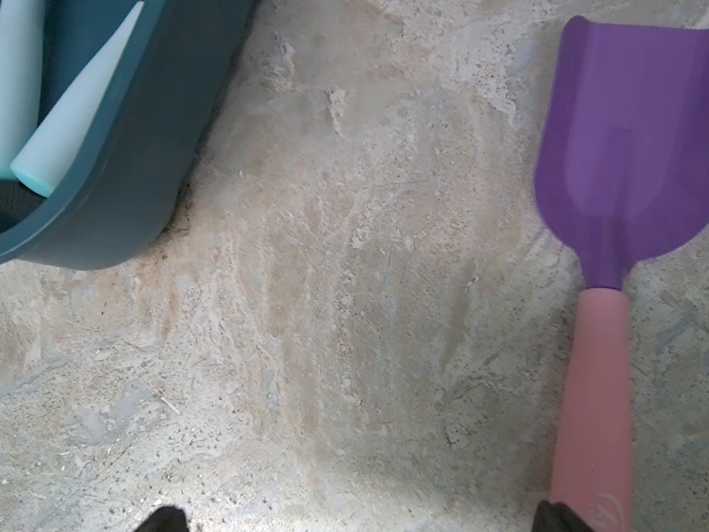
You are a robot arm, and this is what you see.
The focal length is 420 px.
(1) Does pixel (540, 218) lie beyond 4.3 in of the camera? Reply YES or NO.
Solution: YES
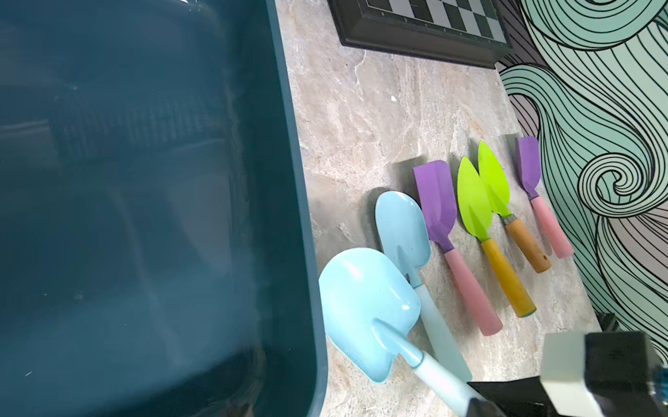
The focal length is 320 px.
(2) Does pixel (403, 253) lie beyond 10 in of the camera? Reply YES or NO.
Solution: YES
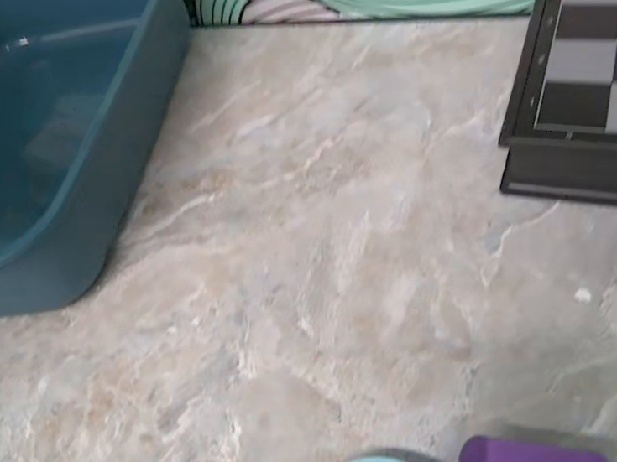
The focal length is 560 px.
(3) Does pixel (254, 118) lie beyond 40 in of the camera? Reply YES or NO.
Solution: NO
